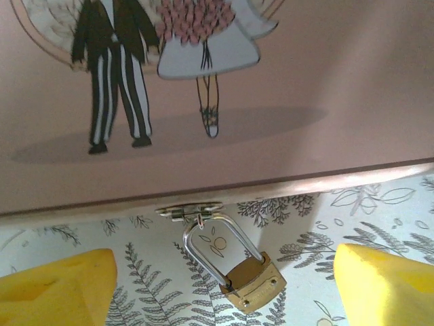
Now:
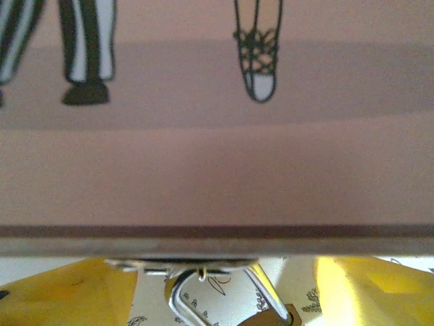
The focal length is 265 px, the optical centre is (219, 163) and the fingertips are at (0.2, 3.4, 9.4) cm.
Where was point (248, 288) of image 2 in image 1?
[239, 250]
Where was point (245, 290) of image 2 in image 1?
[237, 252]
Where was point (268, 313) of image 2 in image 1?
[250, 259]
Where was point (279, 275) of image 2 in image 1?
[259, 239]
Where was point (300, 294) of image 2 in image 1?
[273, 249]
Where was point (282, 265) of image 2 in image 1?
[260, 232]
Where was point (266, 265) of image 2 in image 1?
[250, 233]
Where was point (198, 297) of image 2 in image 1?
[205, 253]
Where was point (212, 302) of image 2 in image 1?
[215, 263]
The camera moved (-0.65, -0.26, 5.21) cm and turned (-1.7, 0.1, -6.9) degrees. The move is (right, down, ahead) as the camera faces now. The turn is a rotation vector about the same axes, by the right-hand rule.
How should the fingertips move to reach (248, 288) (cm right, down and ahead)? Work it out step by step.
Same point in image 1: (239, 250)
Lens distortion: small
With the camera's turn undone = (239, 250) rotated by (1.7, -0.1, 6.9) degrees = (228, 243)
Parallax in y = 243 - 288 = -45 px
Pixels from centre = 243 - 163 = 80 px
Depth = (focal length * move down - pixels from centre * move ahead) / parallax = (265 * (-0.26) - 80 * 5.21) / (-45) = (-68.9 - 416.8) / (-45) = -485.7 / (-45) = 10.8 cm
Right of the camera = (x - centre x) * depth / focal length = (248 - 219) * 10.8 / 265 = 1.2 cm
Down from the camera = (y - centre y) * depth / focal length = (288 - 163) * 10.8 / 265 = 5.1 cm
From the fingertips = (right, down, depth) - fingertips = (1.2, 5.1, 10.8) - (0.2, 3.4, 9.4) = (1.0, 1.7, 1.4) cm
Between the fingers? no
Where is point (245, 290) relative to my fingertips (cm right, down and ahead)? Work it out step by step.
Same point in image 1: (237, 252)
Lens distortion: small
With the camera's turn undone = (237, 252) rotated by (1.7, -0.1, 6.9) degrees = (226, 245)
Parallax in y = 245 - 290 = -45 px
Pixels from centre = 245 - 163 = 82 px
Depth = (focal length * move down - pixels from centre * move ahead) / parallax = (265 * (-0.26) - 82 * 5.21) / (-45) = (-68.9 - 427.22) / (-45) = -496.12 / (-45) = 11.0 cm
Right of the camera = (x - centre x) * depth / focal length = (245 - 219) * 11.0 / 265 = 1.1 cm
Down from the camera = (y - centre y) * depth / focal length = (290 - 163) * 11.0 / 265 = 5.3 cm
From the fingertips = (right, down, depth) - fingertips = (1.1, 5.3, 11.0) - (0.2, 3.4, 9.4) = (0.9, 1.9, 1.6) cm
Between the fingers? no
